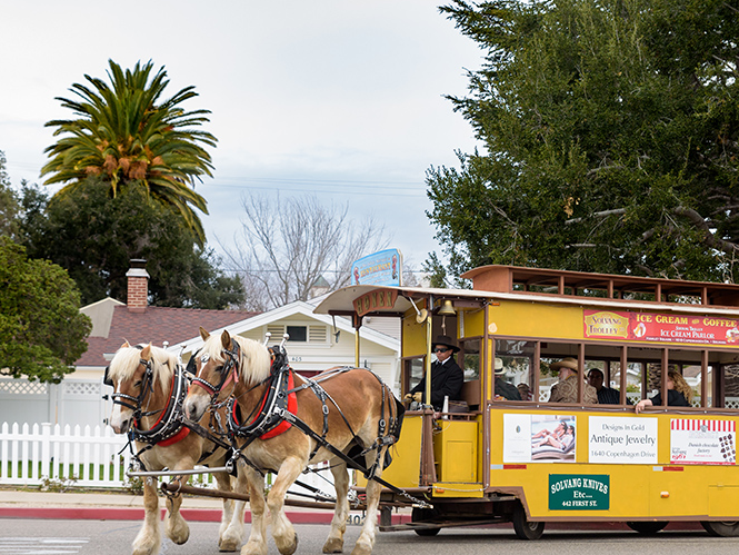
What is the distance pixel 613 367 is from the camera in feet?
44.9

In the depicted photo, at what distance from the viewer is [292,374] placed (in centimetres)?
971

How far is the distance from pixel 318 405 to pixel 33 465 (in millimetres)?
9569

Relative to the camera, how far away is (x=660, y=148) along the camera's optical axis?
62.4ft

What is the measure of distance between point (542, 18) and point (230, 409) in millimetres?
14770

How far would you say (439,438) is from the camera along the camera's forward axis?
37.6 ft

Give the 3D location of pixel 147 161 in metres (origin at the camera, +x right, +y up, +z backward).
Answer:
(-10.07, 5.24, -46.66)

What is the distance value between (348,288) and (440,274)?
1116cm

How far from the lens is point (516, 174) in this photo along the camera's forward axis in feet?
65.7

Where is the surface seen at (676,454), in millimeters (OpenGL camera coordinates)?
(3762, -2168, -12412)

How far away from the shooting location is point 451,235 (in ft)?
69.4

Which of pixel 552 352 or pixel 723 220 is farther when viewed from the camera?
pixel 723 220

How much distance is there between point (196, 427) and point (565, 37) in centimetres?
1379

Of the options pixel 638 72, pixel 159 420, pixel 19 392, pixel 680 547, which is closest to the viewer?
pixel 159 420

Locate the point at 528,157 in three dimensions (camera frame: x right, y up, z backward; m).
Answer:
(2.98, 2.25, -19.09)

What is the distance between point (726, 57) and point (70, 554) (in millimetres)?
15689

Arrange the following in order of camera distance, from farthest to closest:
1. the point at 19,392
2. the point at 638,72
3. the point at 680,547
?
the point at 19,392, the point at 638,72, the point at 680,547

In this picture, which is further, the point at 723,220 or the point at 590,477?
the point at 723,220

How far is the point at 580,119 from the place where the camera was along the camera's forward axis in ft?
62.6

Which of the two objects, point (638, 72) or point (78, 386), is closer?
point (638, 72)

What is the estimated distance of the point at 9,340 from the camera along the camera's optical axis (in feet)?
72.7

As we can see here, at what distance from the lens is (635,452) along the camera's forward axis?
12.2 metres

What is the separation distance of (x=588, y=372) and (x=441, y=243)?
8411mm
